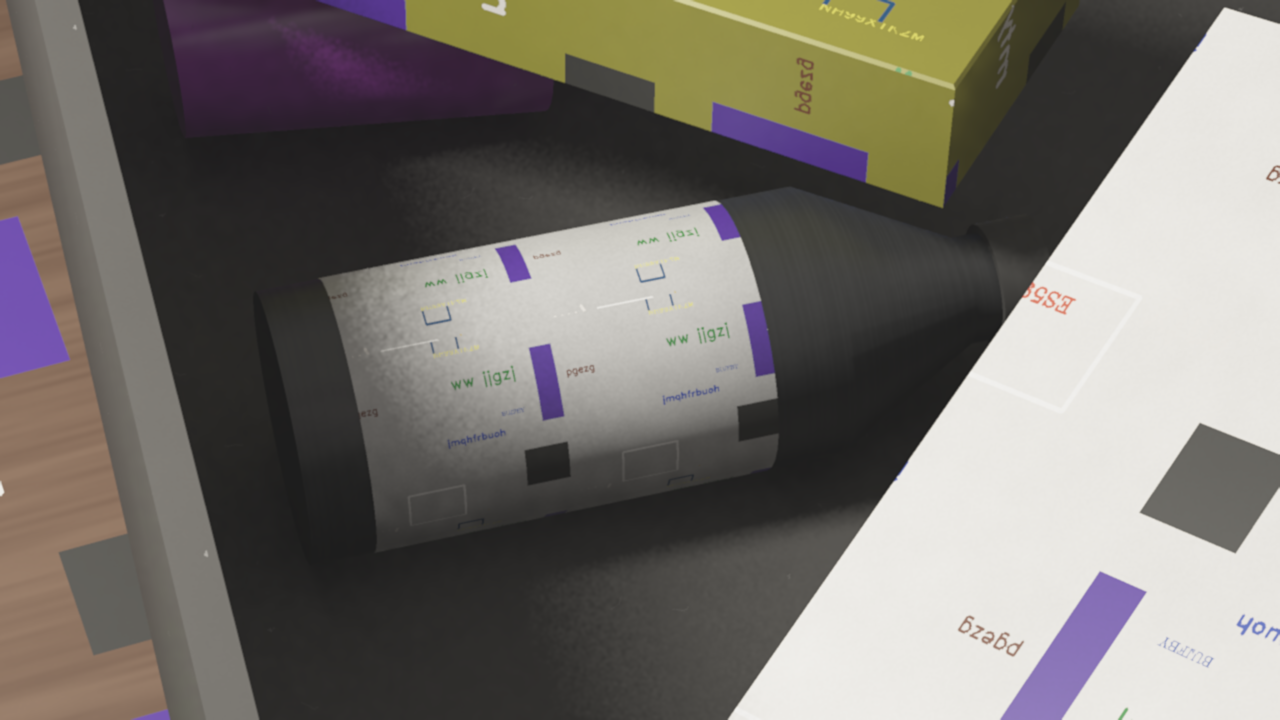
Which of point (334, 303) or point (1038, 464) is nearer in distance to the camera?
point (1038, 464)

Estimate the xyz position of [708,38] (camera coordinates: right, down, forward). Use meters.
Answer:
(0.016, -0.074, 0.813)

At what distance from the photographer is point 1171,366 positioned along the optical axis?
0.743 meters

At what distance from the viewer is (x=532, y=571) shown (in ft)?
2.711

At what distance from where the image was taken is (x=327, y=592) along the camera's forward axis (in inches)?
32.40

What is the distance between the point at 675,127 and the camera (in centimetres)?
94.1

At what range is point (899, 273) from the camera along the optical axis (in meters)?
0.820

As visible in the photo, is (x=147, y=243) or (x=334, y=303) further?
(x=147, y=243)

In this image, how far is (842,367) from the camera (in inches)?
31.84

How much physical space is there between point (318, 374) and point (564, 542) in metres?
0.081

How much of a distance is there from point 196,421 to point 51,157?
7.5cm

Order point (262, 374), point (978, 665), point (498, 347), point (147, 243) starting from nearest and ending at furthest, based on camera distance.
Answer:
point (978, 665) < point (498, 347) < point (262, 374) < point (147, 243)

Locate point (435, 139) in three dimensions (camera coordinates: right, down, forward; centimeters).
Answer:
(-5.4, -5.9, 94.0)

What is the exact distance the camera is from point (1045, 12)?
33.10 inches

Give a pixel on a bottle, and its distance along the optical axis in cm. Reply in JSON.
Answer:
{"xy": [613, 360], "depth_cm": 79.7}

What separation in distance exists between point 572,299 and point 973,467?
106 millimetres

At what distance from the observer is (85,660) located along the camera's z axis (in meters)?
0.813

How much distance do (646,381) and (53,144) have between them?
14.4 cm
